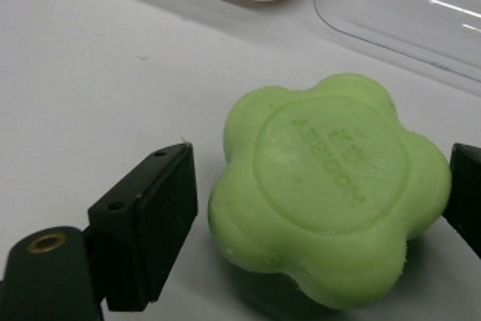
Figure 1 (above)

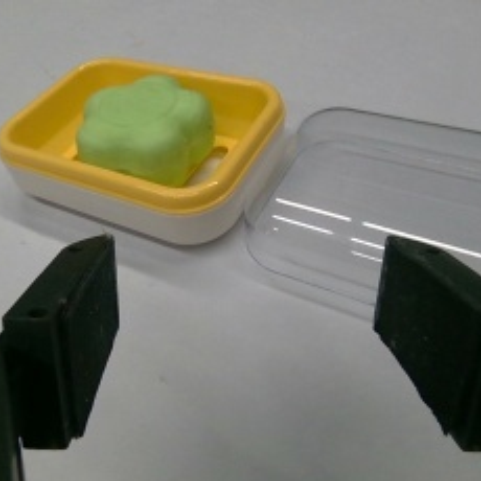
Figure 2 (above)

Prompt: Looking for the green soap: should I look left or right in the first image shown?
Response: Right

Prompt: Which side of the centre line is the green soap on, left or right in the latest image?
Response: Left

